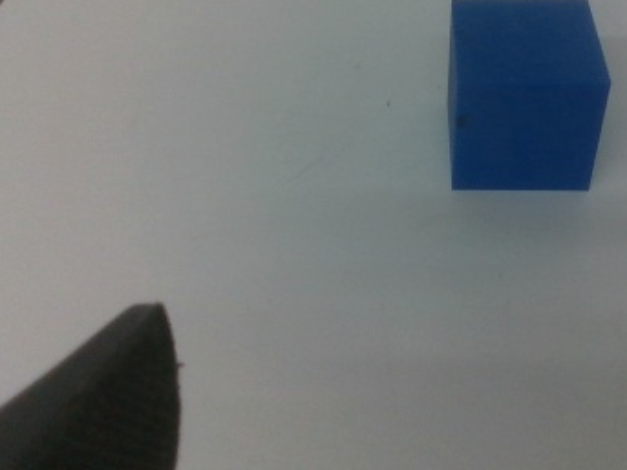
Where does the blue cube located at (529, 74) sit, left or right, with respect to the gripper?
right
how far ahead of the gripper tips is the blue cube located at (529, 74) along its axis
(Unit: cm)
14.6 centimeters
